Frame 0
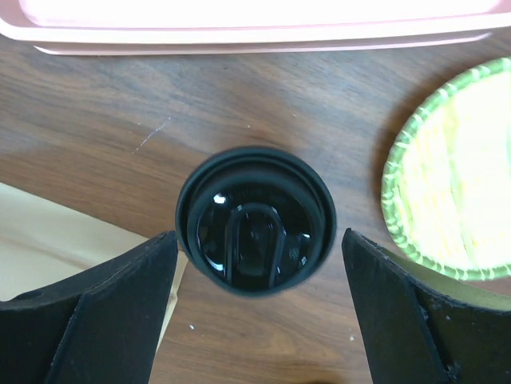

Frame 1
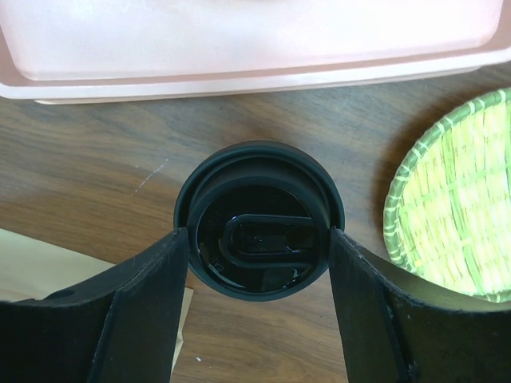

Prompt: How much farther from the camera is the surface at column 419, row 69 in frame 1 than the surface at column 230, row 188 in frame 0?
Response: 4.2 centimetres

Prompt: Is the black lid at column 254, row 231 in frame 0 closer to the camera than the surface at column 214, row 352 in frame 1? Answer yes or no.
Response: yes

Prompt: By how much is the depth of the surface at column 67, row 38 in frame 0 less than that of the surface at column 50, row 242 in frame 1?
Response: 7.9 centimetres

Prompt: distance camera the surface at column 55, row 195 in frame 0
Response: 26.8 centimetres

